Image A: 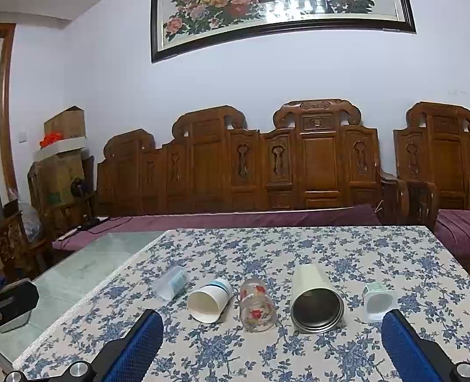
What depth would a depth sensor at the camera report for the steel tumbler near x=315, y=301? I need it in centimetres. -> It's 42.6 cm away.
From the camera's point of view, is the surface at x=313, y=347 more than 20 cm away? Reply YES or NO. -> YES
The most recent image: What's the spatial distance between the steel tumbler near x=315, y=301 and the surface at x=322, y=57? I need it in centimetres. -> The distance is about 153.0 cm.
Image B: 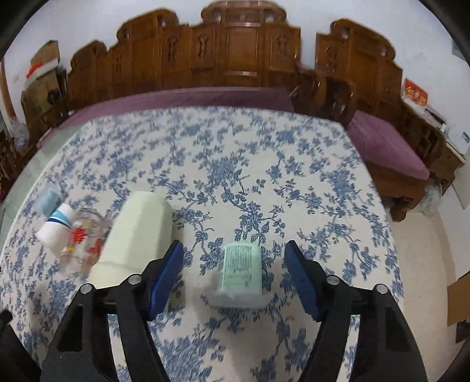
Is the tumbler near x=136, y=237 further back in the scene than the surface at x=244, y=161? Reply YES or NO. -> NO
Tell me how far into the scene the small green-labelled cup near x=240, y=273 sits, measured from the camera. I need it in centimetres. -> Approximately 16.2 cm.
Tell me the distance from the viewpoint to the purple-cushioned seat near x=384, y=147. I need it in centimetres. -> I'd estimate 56.6 cm.
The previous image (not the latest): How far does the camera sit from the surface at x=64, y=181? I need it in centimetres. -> About 187.9 cm from the camera.
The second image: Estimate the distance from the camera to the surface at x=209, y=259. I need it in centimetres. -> About 22.2 cm.
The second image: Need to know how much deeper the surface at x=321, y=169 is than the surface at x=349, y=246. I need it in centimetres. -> 10.5 cm more distance.
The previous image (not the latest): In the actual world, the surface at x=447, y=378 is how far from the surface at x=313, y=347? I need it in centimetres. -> About 37.7 cm.
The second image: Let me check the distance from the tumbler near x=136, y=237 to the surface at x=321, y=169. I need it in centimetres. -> Just about 33.7 cm.
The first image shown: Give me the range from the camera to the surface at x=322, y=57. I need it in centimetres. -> Depth: 147.7 cm.
